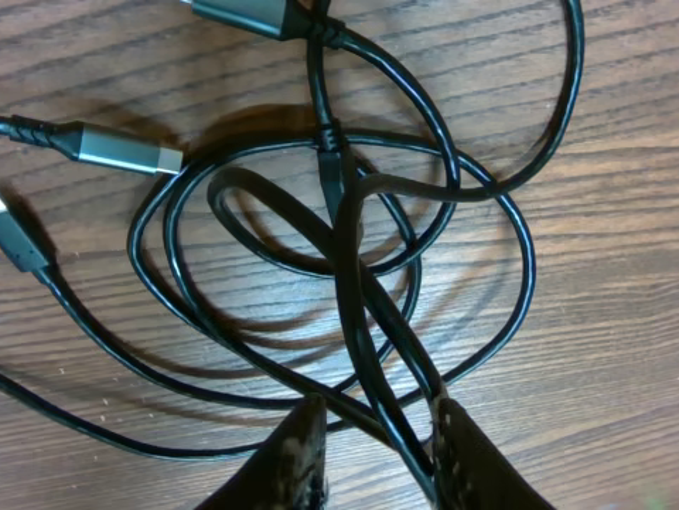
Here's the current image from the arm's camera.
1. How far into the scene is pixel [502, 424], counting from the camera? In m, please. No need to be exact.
Approx. 0.24 m
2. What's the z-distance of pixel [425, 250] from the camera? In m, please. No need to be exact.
Approx. 0.17 m
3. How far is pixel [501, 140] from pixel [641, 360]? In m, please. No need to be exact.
Approx. 0.15 m
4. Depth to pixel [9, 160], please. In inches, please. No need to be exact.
Approx. 6 in
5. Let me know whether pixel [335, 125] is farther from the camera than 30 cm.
No
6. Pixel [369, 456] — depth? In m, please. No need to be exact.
Approx. 0.24 m
